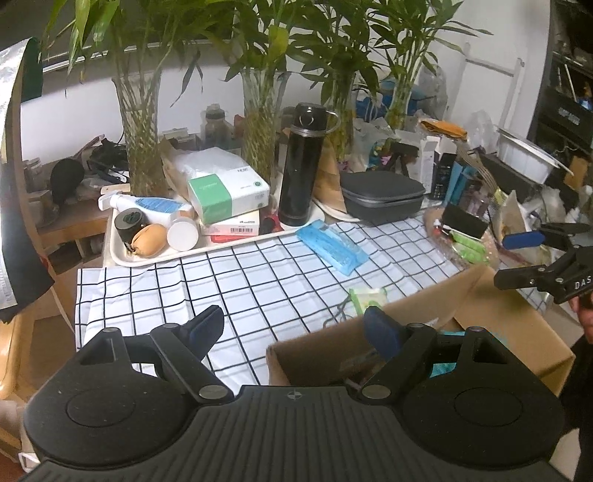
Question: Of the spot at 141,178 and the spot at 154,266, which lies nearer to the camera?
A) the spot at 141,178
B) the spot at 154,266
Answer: B

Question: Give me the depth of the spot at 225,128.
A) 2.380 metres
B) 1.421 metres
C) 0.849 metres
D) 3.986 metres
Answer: C

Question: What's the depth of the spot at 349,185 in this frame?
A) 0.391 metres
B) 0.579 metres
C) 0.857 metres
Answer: B

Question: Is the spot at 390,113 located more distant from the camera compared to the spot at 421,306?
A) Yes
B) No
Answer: A

